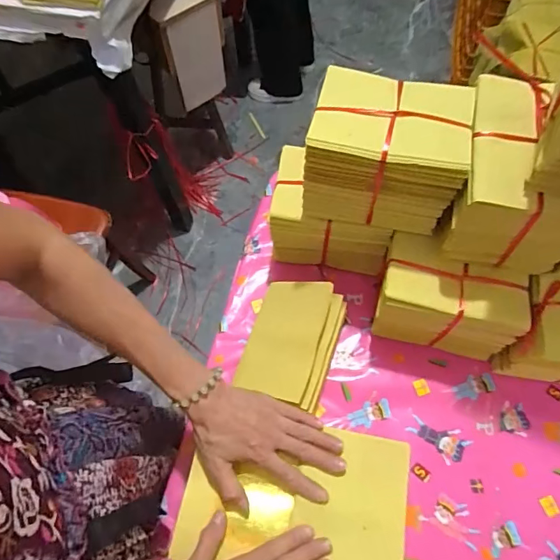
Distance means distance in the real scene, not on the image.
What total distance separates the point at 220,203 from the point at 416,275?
120.0cm

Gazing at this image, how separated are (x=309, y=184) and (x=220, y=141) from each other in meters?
1.313

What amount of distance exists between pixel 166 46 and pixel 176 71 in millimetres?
79

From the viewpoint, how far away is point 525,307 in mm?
488

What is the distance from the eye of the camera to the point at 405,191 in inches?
18.23

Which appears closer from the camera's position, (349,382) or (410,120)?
(410,120)

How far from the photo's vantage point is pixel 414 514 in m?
0.532

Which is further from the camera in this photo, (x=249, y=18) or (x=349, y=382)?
(x=249, y=18)

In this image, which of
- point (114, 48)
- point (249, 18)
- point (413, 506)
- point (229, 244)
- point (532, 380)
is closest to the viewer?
point (413, 506)

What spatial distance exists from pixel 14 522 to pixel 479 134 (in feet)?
1.637

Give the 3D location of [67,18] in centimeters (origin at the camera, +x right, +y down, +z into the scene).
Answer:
(-41.4, -50.9, 83.7)

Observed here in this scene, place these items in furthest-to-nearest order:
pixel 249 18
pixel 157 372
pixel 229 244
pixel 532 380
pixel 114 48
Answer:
pixel 249 18
pixel 229 244
pixel 114 48
pixel 532 380
pixel 157 372

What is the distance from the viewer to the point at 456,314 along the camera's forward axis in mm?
502

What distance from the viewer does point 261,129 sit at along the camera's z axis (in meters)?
1.760

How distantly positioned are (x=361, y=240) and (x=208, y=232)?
105.5 cm

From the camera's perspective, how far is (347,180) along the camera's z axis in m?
0.467

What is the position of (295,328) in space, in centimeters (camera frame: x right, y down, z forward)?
(2.1, 6.4, 57.6)

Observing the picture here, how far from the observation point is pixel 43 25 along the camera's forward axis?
2.837 feet

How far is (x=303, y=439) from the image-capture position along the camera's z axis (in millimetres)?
472

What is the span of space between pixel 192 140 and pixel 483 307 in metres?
1.474

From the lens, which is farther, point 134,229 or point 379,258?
point 134,229

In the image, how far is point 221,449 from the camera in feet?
1.476

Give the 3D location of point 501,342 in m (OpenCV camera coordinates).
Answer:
(0.273, 0.078, 0.530)
